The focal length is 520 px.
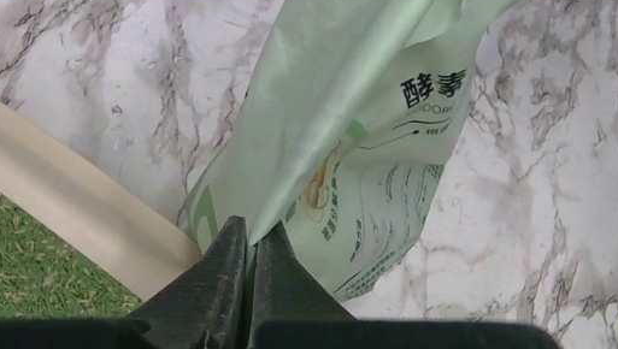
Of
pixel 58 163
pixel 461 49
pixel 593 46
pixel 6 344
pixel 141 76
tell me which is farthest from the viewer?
pixel 593 46

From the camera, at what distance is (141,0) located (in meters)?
0.377

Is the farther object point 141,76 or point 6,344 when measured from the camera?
point 141,76

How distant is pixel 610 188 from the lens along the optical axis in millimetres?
443

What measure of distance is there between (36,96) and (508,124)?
0.359 meters

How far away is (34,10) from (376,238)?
0.967 ft

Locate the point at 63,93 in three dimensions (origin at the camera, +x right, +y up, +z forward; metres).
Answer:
(-0.168, 0.056, 0.346)

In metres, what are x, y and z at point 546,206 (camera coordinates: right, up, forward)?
(0.187, -0.025, 0.423)

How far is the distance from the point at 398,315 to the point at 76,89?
273mm

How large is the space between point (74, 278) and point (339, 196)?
202 mm

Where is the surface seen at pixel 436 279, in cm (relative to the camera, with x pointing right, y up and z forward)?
(9.2, -7.6, 38.4)

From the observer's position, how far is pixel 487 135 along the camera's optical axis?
0.425m

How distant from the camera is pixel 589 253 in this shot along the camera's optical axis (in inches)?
16.64

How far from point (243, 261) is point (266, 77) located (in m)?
0.073

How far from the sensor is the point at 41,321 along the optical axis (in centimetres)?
3.4

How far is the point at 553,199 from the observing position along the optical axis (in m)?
0.426

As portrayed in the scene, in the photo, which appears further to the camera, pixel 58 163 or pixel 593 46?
pixel 593 46

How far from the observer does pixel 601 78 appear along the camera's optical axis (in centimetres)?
47.0

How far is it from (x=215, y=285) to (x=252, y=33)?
0.328m

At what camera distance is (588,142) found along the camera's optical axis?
1.472 ft

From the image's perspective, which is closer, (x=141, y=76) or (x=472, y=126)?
(x=141, y=76)

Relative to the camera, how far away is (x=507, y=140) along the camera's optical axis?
429 mm

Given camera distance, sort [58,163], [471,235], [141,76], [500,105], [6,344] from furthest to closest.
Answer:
1. [500,105]
2. [471,235]
3. [141,76]
4. [58,163]
5. [6,344]
